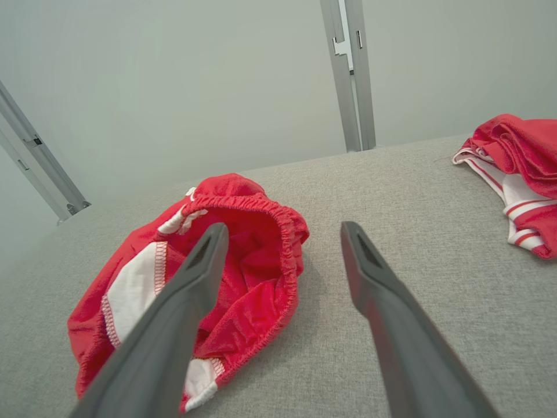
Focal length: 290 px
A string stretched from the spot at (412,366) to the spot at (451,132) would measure 742 mm.
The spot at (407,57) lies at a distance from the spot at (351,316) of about 600 mm.
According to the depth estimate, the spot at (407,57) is 600 mm from the camera.
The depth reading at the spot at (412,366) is 62 mm.
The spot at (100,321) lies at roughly 201 mm from the camera.
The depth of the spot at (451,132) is 667 mm.
